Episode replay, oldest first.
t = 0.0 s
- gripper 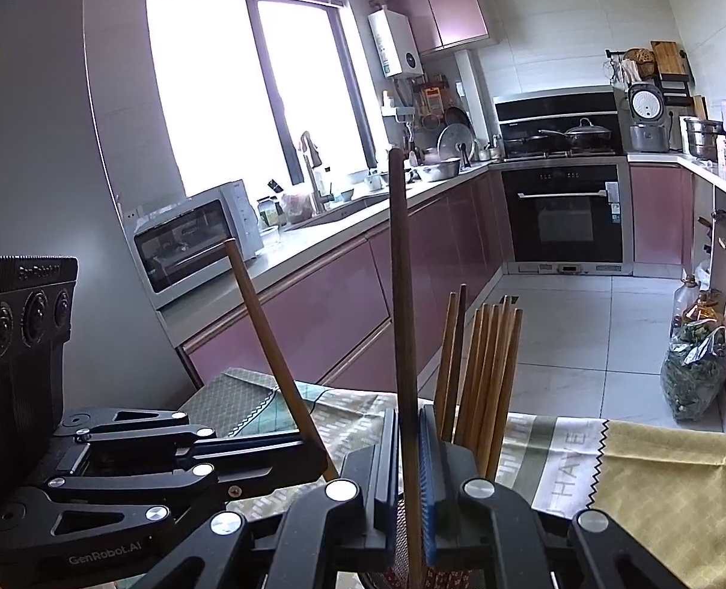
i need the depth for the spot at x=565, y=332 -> 1.647 m
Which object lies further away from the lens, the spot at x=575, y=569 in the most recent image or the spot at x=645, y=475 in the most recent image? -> the spot at x=645, y=475 in the most recent image
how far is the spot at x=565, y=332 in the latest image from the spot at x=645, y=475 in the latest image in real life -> 1.630 m
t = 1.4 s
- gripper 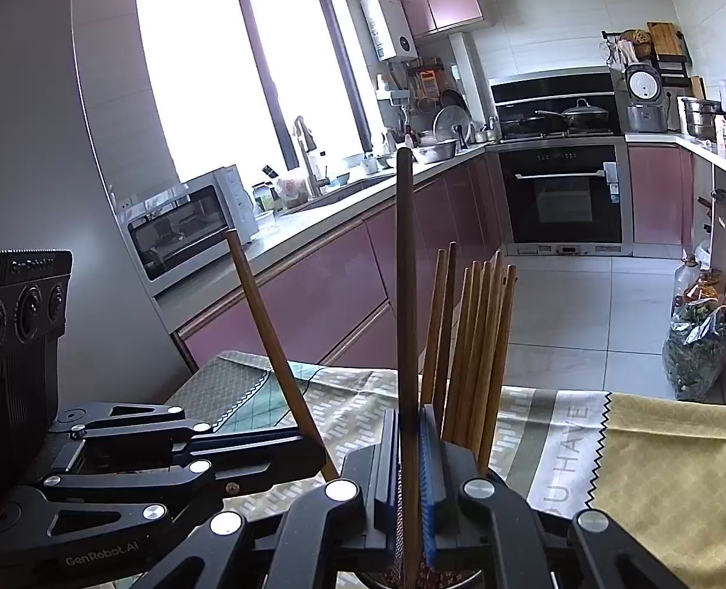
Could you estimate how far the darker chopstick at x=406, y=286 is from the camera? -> 0.132 m
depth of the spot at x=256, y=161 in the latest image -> 1.683 m
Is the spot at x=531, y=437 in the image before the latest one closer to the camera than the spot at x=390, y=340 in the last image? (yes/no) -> yes
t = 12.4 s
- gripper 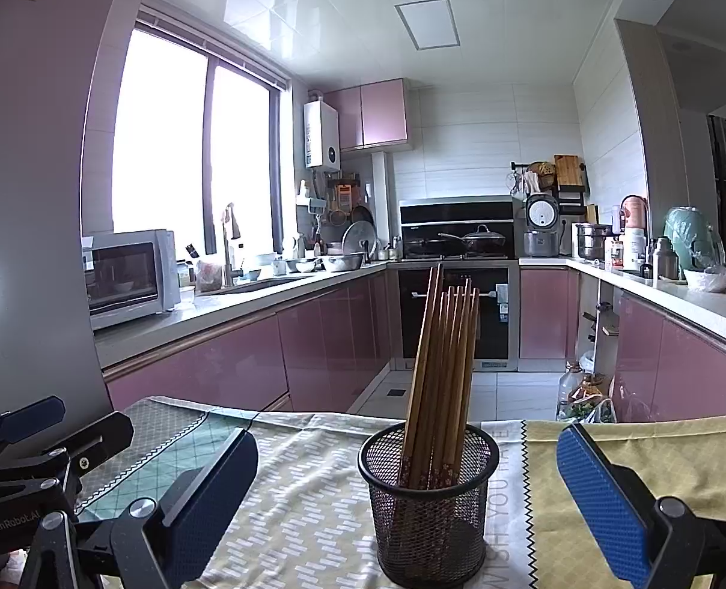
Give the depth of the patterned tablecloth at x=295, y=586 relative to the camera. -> 0.200 m
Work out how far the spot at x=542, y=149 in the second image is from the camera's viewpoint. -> 1.954 m
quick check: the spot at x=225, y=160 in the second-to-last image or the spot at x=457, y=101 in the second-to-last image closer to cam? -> the spot at x=225, y=160 in the second-to-last image
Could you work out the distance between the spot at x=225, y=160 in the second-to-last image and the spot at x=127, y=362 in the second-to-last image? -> 1.253 m
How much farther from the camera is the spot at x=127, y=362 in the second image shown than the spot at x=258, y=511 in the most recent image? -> 0.262 m
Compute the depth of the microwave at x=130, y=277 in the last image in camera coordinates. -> 0.883 m
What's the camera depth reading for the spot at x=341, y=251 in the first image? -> 1.146 m
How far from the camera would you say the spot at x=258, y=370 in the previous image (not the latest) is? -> 0.538 m
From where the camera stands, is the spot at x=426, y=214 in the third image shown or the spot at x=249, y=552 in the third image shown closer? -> the spot at x=249, y=552 in the third image shown
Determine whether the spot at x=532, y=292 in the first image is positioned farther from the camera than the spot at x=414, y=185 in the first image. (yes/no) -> yes
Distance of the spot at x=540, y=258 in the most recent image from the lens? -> 2.285 m
